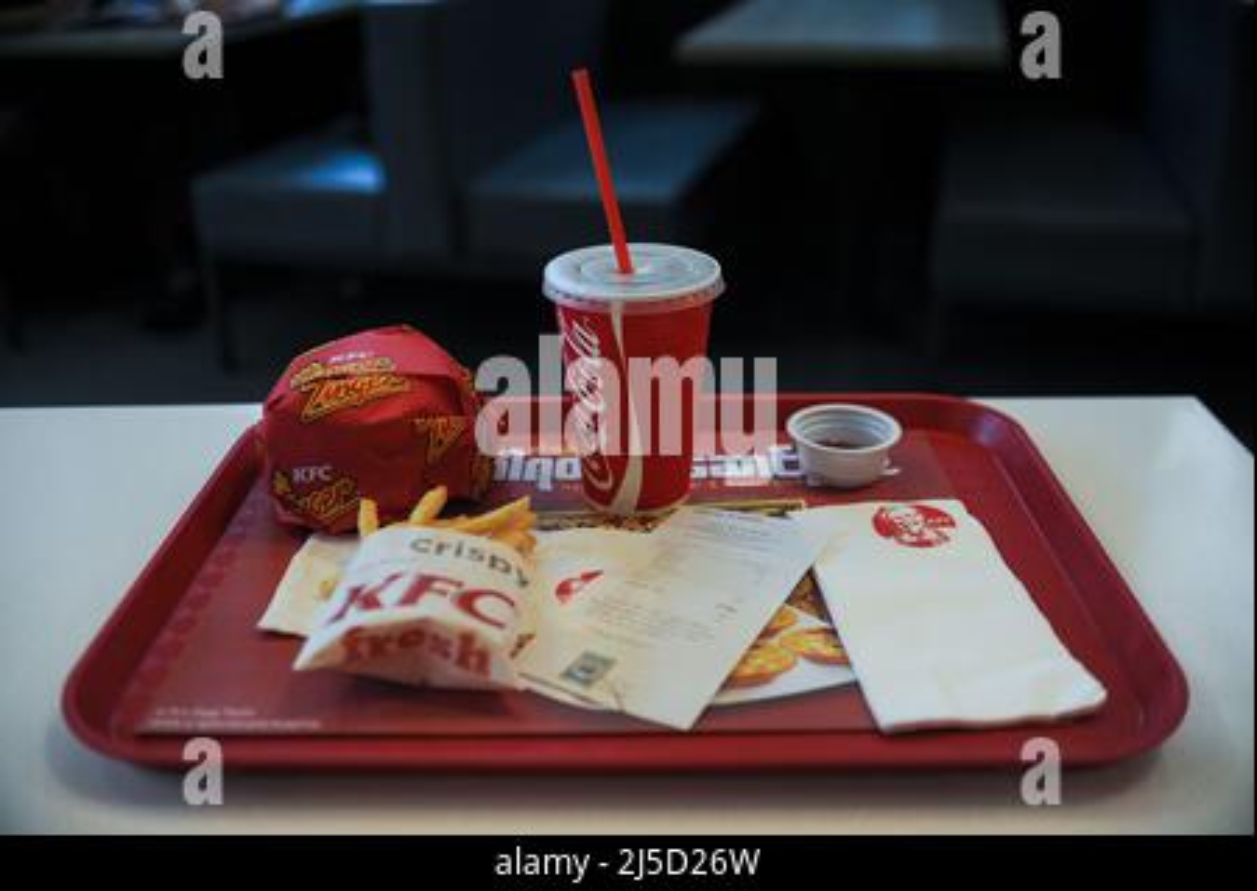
how long is the thing, the red plastic tray at (526,730)
I need it in millimeters. -> 434 millimeters.
Can you measure the white paper napkin at (942,621) to the red plastic tray at (526,730)? I need it in millimeters. -> 182 millimeters.
narrower than 200 millimeters, the wrapped burger at (370,428)? Reply YES or NO. -> YES.
Depth check: which is nearer the camera, the red plastic tray at (526,730) or the red drinking straw at (601,168)? -> The red plastic tray.
Is the white paper napkin at (942,621)'s width under 120 millimeters? Reply YES or NO. -> YES.
So how far is the wrapped burger at (370,428) from the red drinking straw at (601,168)? I need it in millimeters. -> 161 millimeters.
